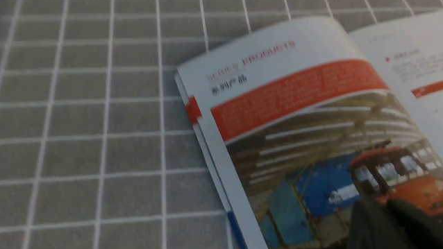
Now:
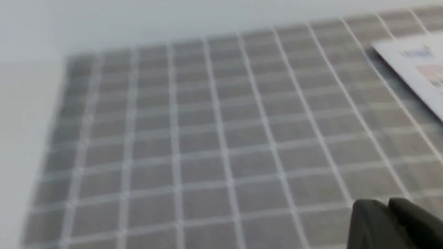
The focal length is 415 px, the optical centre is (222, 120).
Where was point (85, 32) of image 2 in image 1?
out of view
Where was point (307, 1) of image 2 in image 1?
out of view
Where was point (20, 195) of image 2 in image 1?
out of view
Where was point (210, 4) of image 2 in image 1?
out of view
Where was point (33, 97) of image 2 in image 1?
out of view
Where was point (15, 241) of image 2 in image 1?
out of view
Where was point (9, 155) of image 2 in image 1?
out of view
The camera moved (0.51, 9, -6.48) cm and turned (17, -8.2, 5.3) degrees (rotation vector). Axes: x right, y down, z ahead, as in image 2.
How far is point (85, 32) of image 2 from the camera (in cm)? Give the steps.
In image 1: out of view, so can't triangulate
Depth ~ 55.8 cm
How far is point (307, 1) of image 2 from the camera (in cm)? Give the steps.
In image 1: out of view, so can't triangulate
Depth ~ 56.9 cm
